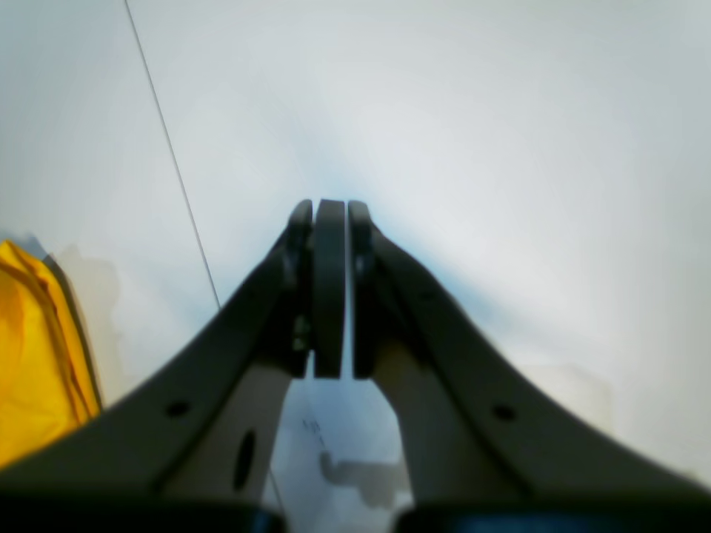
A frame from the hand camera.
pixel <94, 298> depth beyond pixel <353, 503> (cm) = 4.4
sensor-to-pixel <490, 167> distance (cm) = 21.1
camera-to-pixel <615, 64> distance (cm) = 20.1
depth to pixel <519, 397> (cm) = 6.1
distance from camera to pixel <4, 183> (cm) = 28.4
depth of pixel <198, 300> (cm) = 24.4
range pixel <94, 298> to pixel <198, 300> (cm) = 7.9
